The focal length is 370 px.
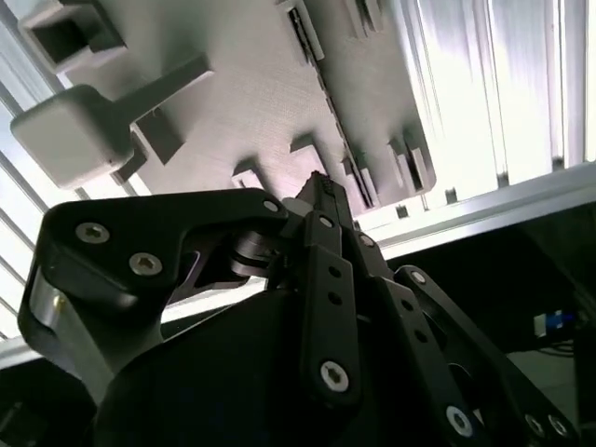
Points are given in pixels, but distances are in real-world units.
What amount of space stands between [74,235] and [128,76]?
0.206 m

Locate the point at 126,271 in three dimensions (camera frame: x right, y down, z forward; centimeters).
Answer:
(-3.4, 1.0, 7.3)

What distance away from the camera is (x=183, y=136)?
0.860ft

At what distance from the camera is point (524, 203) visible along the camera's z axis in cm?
29.0

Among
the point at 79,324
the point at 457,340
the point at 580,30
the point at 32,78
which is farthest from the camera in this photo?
the point at 32,78

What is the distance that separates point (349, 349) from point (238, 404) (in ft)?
0.080

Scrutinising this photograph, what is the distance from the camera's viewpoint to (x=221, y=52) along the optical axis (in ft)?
0.764

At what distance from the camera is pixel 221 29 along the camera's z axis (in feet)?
0.742

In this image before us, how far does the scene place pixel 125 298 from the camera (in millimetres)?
71

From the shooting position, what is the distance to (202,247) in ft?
0.331

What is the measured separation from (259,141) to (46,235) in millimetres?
200

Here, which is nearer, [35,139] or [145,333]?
[145,333]

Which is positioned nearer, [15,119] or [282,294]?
[282,294]

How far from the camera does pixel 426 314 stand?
0.114 metres

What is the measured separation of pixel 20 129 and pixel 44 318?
7.4cm

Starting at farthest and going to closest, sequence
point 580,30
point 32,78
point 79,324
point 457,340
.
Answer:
1. point 32,78
2. point 580,30
3. point 457,340
4. point 79,324

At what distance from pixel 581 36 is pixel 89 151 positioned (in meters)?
0.281

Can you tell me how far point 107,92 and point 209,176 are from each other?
3.45 inches

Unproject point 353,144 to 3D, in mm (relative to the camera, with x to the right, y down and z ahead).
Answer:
(40, -54, 263)

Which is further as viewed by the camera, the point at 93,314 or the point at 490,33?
the point at 490,33

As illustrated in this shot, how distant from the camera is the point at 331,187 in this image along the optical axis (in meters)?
0.161

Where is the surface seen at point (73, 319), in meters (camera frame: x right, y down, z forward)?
(-0.045, 0.020, 0.073)

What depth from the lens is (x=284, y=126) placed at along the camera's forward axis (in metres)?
0.256
